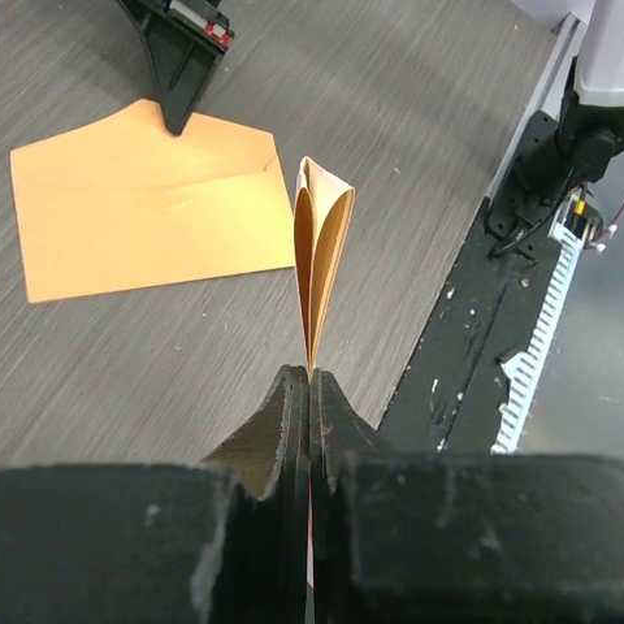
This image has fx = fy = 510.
Input: Width of the envelope at <128, 204> please. Answer in metres.
Output: 0.219 m.
Input: how far away is the envelope at <128, 204> from the camera in this shot
Answer in metres.
Output: 0.417 m.
